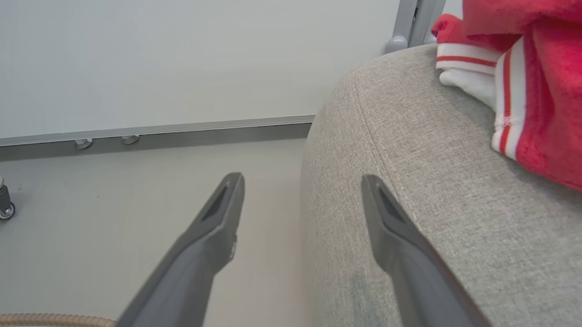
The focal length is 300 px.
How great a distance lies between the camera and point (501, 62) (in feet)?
0.504

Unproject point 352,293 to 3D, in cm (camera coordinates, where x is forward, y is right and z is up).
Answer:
(16.1, 3.4, -7.1)

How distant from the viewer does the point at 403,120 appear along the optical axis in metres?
0.190

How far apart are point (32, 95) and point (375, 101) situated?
616mm

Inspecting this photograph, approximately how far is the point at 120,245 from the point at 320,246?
0.432 m

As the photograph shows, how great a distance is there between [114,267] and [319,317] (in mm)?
413

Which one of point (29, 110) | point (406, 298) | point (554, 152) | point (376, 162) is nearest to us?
point (406, 298)

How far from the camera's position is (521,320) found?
10.5 centimetres

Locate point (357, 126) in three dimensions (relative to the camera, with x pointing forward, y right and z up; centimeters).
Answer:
(21.2, 4.8, 2.7)

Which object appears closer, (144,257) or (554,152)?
(554,152)

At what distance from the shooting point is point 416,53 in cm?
24.4

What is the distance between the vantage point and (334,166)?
0.709ft

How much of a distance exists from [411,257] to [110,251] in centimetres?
55.0

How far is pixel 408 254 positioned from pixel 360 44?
50.2cm

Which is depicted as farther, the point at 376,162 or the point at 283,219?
the point at 283,219

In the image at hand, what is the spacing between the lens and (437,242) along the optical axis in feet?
0.447

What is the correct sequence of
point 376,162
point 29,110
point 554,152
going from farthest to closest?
point 29,110 → point 376,162 → point 554,152

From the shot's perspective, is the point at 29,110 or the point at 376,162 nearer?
the point at 376,162

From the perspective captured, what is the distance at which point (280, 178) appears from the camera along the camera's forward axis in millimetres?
592

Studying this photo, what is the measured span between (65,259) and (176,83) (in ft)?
1.160

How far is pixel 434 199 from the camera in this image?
0.488 ft

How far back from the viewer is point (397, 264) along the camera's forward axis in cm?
7.7

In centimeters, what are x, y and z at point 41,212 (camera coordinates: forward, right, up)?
(55.0, -47.6, -9.3)
